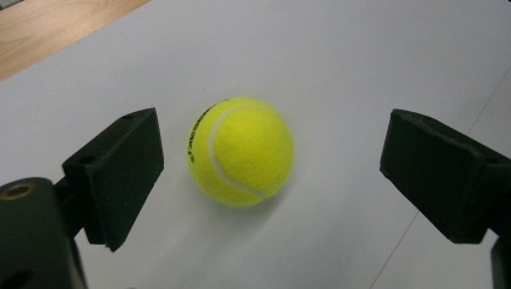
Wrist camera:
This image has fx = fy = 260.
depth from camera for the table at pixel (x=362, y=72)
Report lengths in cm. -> 24.5
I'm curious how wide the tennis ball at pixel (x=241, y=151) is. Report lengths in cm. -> 6.0
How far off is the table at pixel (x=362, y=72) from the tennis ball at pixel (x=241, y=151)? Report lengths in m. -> 0.169
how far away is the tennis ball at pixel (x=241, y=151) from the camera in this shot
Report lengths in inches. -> 5.3
